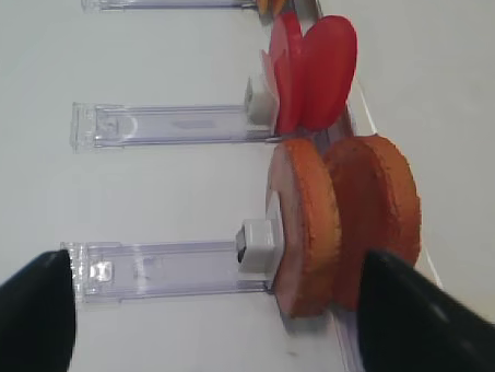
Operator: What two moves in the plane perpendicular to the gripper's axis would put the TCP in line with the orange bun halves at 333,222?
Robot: 5.7 cm to the right and 5.4 cm down.
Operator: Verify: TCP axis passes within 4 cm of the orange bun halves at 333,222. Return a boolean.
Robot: False
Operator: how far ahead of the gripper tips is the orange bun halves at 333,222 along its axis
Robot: 11.7 cm.
